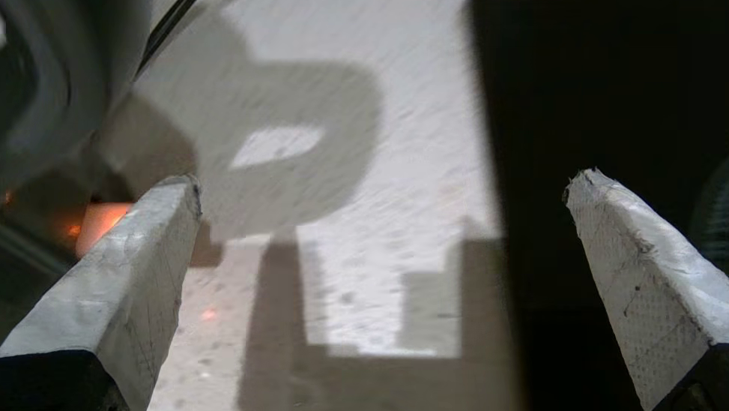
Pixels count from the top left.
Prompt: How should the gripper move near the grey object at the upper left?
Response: Approach it slowly and avoid bumping it, since only part of it is in view.

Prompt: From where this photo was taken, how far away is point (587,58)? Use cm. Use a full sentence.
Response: The camera sees point (587,58) at a depth of 23.9 centimeters.

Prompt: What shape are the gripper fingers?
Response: They are long and blocky, narrowing towards their tips.

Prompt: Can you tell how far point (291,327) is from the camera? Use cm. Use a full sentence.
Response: Seen from the camera, point (291,327) lies at a depth of 17.5 centimeters.

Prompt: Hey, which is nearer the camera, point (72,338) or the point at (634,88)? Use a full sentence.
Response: Point (72,338) and the point at (634,88) differ in depth, and the closer of them is point (72,338).

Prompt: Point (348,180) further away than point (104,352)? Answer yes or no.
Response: yes

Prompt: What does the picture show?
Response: Two pale, wrapped gripper fingers reach over a speckled light surface crossed by shadows, with a very dark area on the right and a rounded grey object at the upper left.

